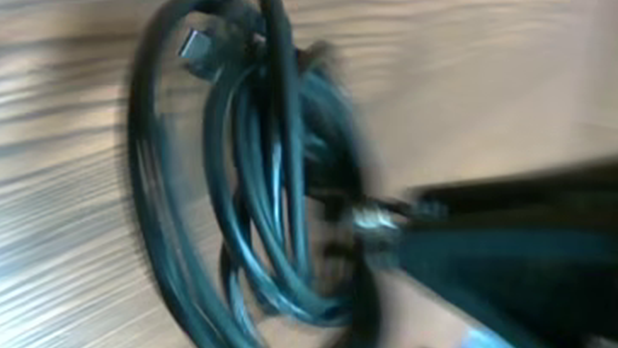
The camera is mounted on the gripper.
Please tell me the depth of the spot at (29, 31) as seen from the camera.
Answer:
From the lens, the spot at (29, 31) is about 161 mm away.
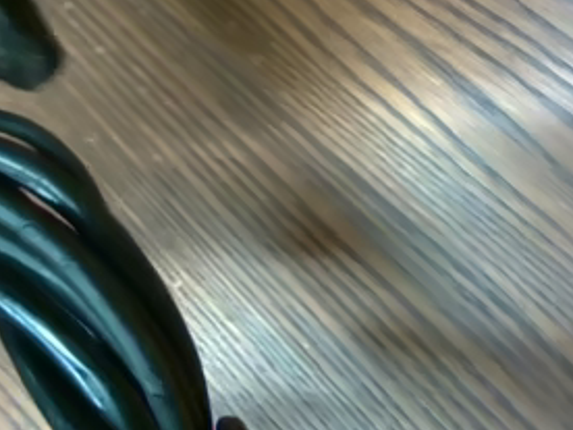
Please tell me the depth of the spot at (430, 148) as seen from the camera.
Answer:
From the lens, the spot at (430, 148) is about 174 mm away.
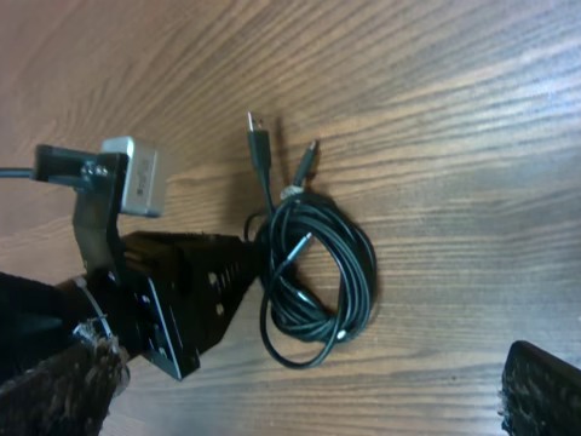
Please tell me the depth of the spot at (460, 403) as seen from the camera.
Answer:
From the lens, the spot at (460, 403) is about 246 mm away.
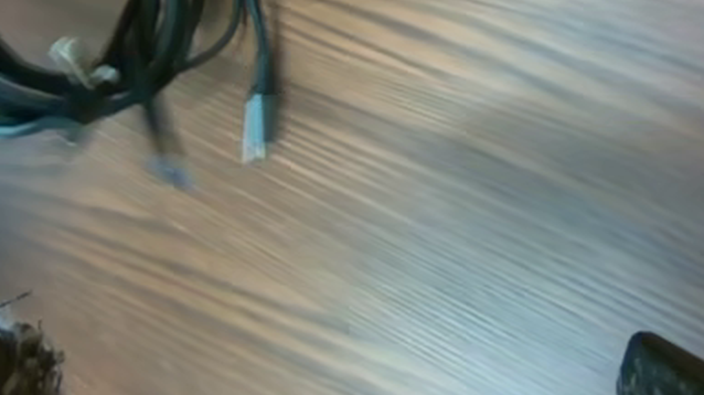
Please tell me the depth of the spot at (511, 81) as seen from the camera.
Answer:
From the lens, the spot at (511, 81) is about 190 mm away.
